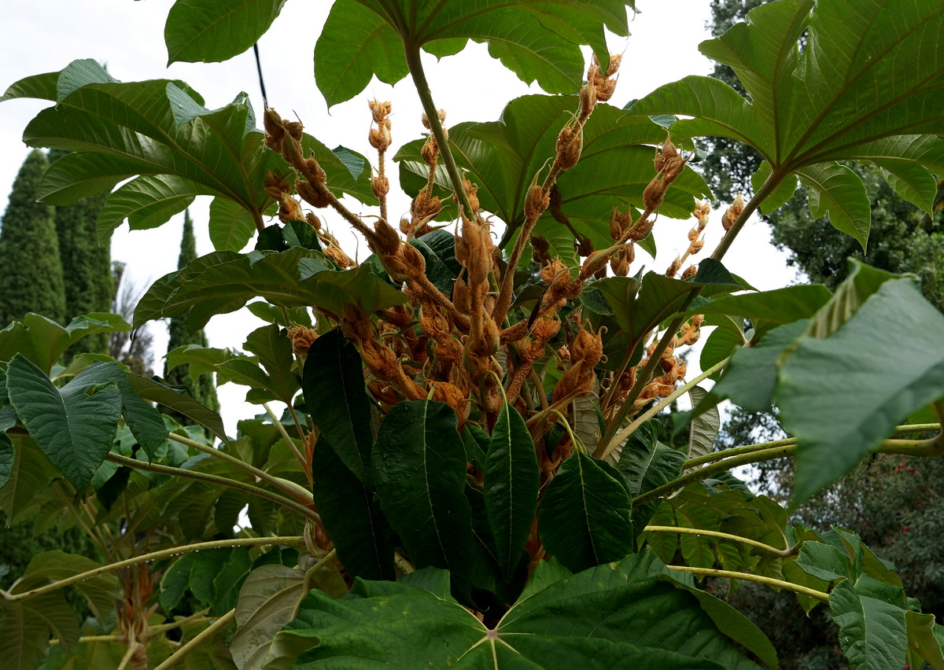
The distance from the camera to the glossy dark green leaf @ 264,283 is 104.6cm.
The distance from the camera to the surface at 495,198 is 139.4cm.
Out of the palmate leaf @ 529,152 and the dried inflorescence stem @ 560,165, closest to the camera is the dried inflorescence stem.
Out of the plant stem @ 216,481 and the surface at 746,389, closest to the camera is the surface at 746,389.
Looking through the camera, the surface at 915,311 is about 63.0cm away.
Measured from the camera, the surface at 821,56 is 108.9cm away.
